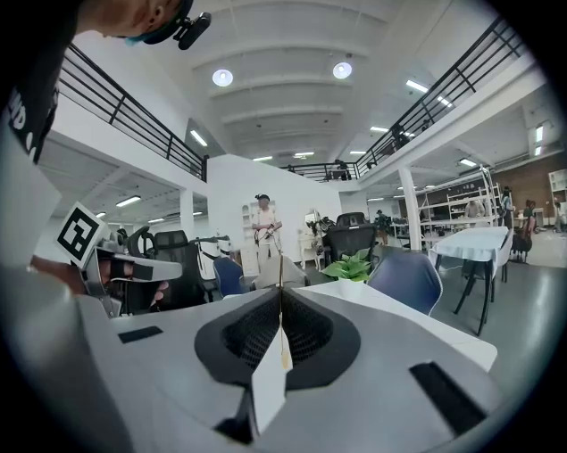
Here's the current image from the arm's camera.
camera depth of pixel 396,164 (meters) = 2.773
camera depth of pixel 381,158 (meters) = 3.664
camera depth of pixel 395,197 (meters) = 5.282
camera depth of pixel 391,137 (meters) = 3.033
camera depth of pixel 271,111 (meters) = 4.391
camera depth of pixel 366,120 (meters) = 3.656
